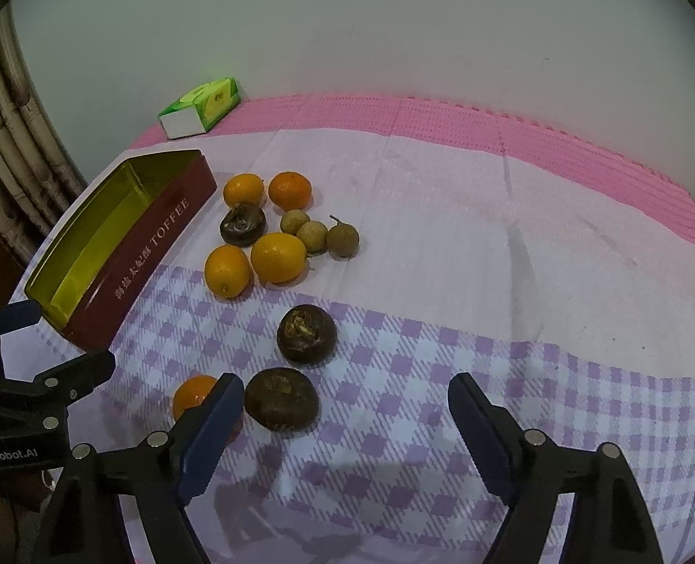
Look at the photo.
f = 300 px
Tell me the distance between the camera and the maroon tin at (154, 243). Measure in millimeters. 240 mm
Does the gap between the lens and the spot at (97, 253) exceed 200 mm? Write 1 for yes and 0 for no. 1
From the maroon tin at (154, 243), how far is the spot at (573, 284) in millimeters? 377 mm
Between the spot at (463, 177) and the spot at (199, 342), which is at greater depth? the spot at (463, 177)
how far behind the spot at (573, 284), depth-wise, is the spot at (561, 100) in millimeters? 120 mm
Work out how far the spot at (325, 299) is from the camera's viewpoint. Measure in millimeters. 212 mm
